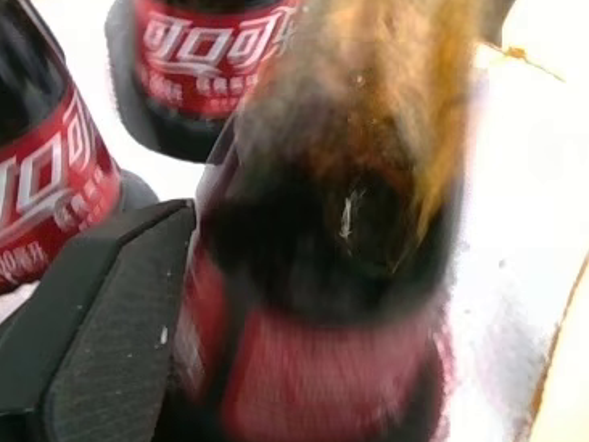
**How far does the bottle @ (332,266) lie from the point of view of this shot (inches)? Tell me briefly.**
In camera coordinates, the bottle @ (332,266) has a depth of 3.8 inches.

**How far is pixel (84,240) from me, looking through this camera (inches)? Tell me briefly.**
From the lens, pixel (84,240) is about 3.2 inches away.

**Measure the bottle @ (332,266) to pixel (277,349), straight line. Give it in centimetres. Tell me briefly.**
From the bottle @ (332,266) to pixel (277,349) it is 1.8 centimetres.

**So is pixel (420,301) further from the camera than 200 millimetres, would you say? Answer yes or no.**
no

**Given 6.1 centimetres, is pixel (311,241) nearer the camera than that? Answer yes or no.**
no

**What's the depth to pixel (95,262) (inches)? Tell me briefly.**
The distance between the lens and pixel (95,262) is 3.0 inches.

